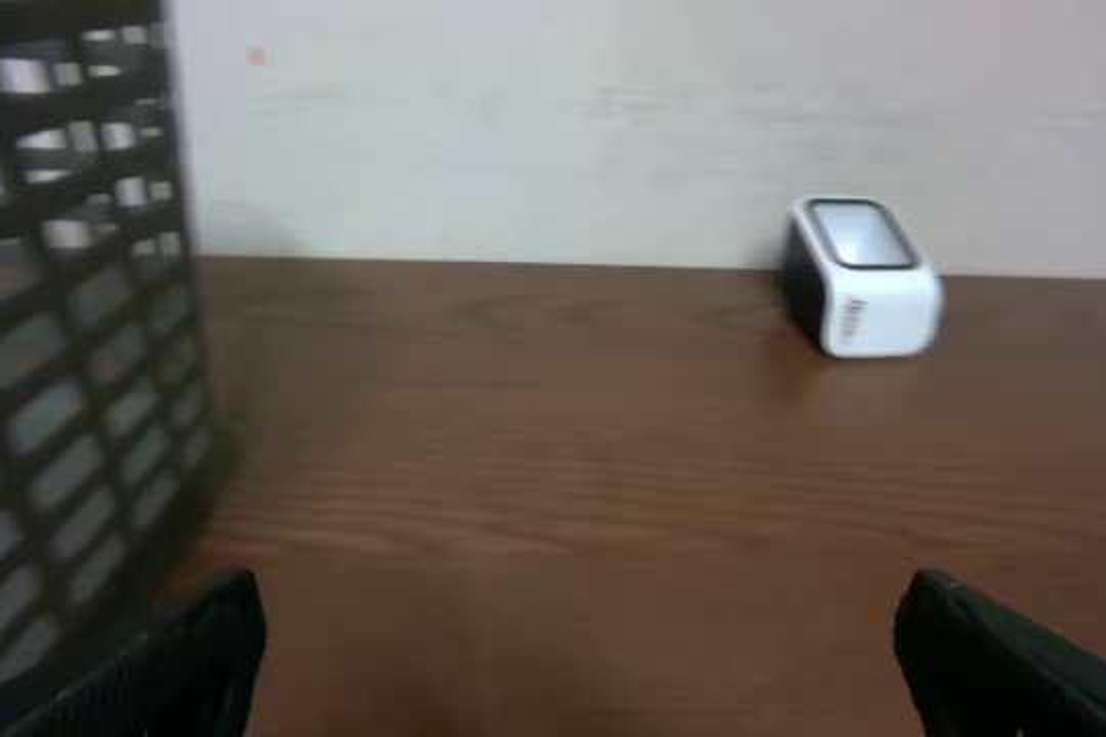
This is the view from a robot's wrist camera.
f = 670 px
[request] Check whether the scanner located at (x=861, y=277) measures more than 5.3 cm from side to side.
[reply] yes
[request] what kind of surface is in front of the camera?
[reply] It's a brown wood-grain surface, with a whitish wall behind it.
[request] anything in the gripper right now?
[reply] No, nothing held
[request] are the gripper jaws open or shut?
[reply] The jaws are wide open.
